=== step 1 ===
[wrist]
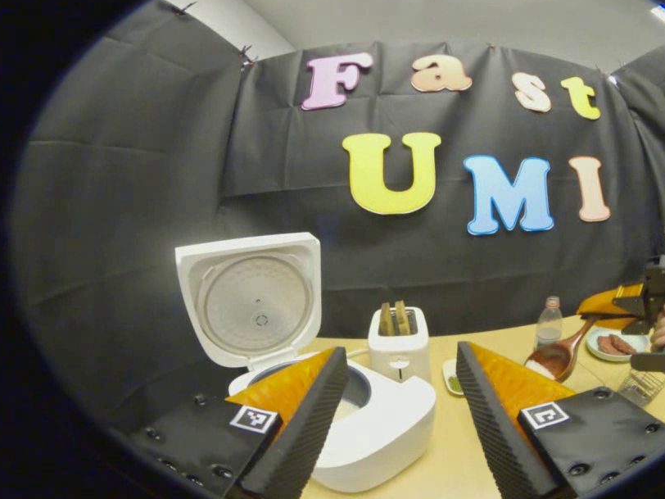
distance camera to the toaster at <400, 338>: 54 centimeters.
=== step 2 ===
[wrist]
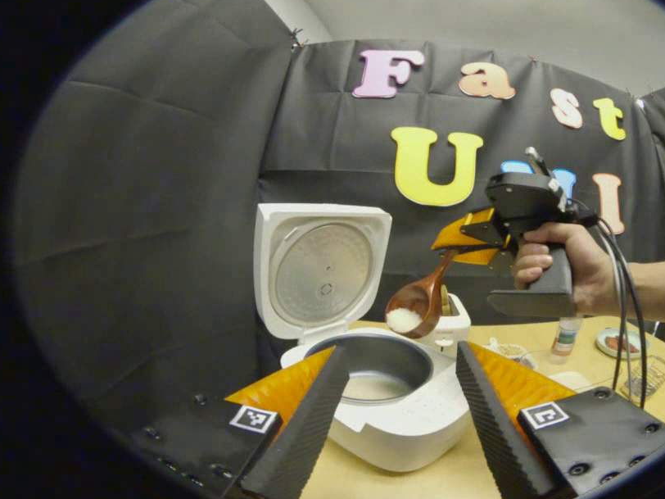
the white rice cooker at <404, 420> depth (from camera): 21 centimeters.
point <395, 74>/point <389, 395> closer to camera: Point <389, 395>.
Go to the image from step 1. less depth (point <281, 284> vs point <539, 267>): Point <281, 284>.
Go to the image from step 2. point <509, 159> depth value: 78 centimeters.
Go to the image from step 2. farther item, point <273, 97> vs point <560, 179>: Point <273, 97>.
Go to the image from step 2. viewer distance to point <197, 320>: 75 centimeters.
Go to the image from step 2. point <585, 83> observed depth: 55 centimeters.
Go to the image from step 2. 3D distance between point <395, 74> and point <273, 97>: 53 centimeters.
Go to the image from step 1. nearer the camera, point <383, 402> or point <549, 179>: Point <383, 402>.
